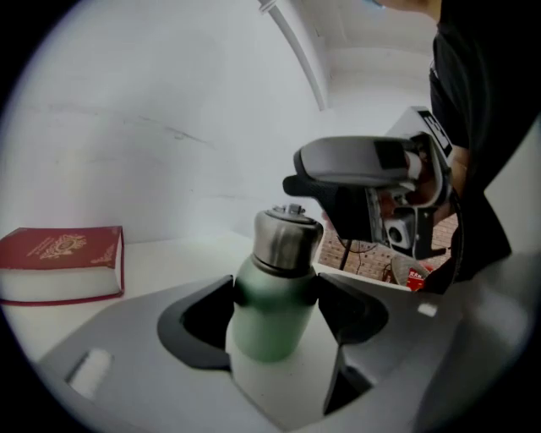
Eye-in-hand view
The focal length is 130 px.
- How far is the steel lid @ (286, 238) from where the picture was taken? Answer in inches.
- 3 in
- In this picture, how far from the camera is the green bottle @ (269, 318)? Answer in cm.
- 9 cm
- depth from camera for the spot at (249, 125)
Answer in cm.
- 45 cm
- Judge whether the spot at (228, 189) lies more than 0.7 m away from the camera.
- No
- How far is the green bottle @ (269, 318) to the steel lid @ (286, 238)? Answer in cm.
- 7 cm
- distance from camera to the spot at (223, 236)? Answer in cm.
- 42 cm
